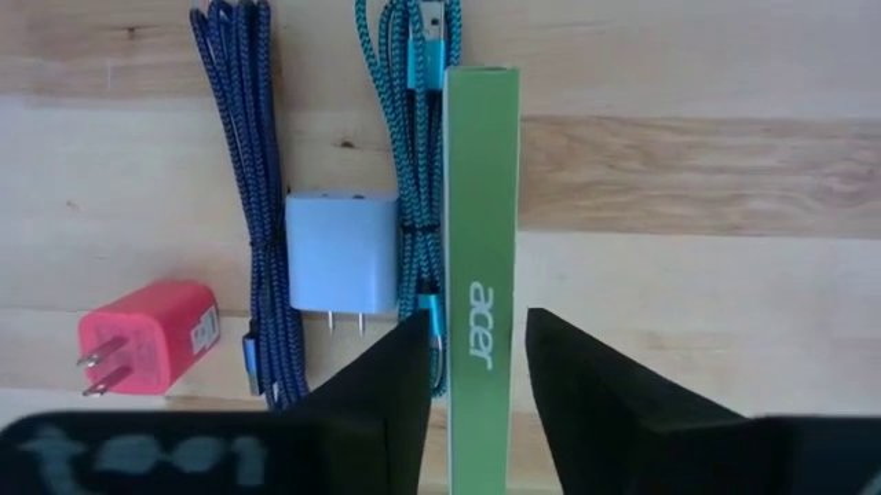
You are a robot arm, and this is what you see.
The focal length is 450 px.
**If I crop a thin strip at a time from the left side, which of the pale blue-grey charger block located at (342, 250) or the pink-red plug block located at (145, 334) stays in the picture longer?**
the pale blue-grey charger block

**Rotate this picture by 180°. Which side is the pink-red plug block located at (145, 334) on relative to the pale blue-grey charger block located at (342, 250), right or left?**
right

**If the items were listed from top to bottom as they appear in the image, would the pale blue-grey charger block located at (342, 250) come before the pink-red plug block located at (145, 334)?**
yes

